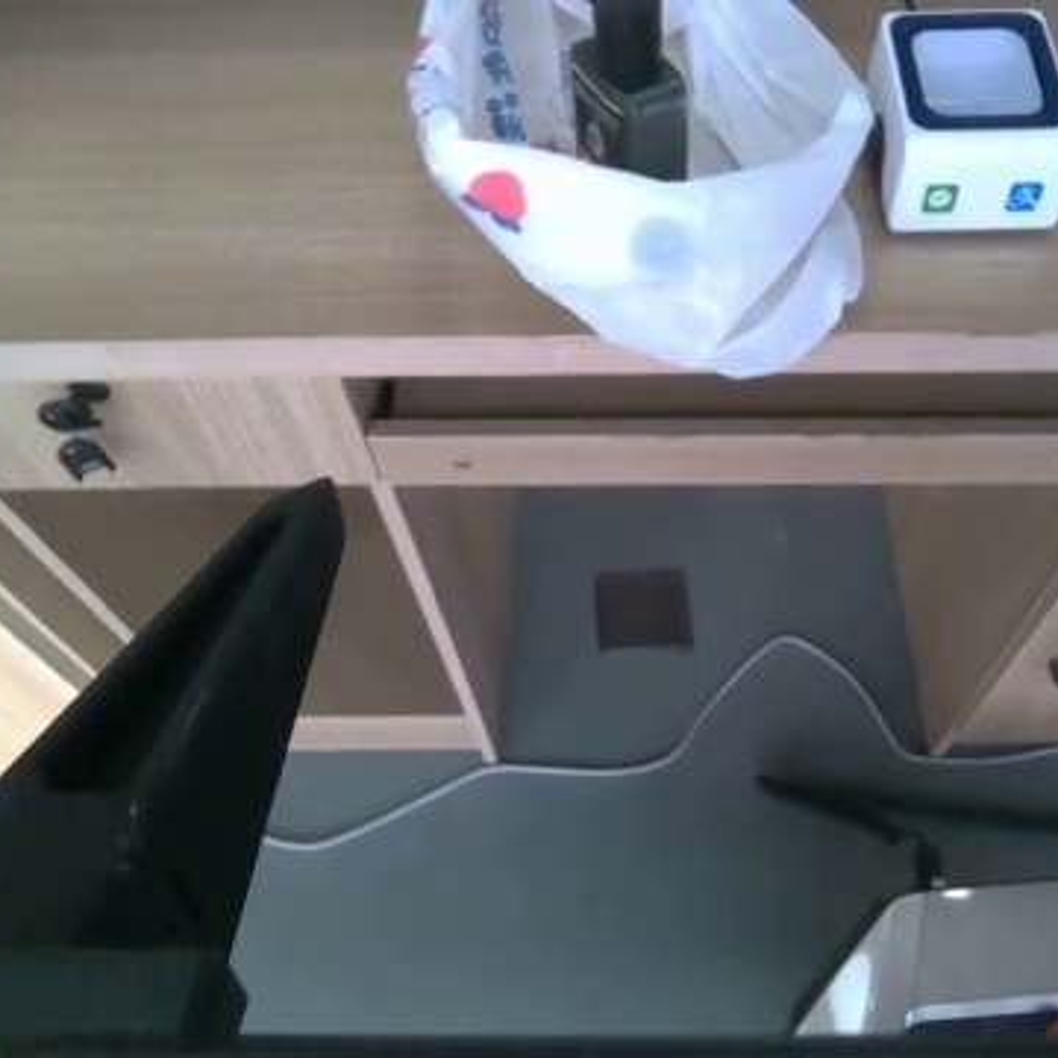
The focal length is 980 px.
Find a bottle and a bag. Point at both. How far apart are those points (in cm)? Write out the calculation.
Bottle: at (627, 83), depth ≈ 44.9 cm
Bag: at (703, 268), depth ≈ 43.4 cm
Gap in the image plane ≈ 9.7 cm
Depth gap = 44.9 − 43.4 = 1.5 cm
Straight-line distance = √(gap in the image plane² + depth gap²) = √(9.7² + 1.5²) = 9.8 cm
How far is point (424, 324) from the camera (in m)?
0.504
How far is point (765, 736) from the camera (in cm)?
112.4
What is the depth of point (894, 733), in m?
1.122
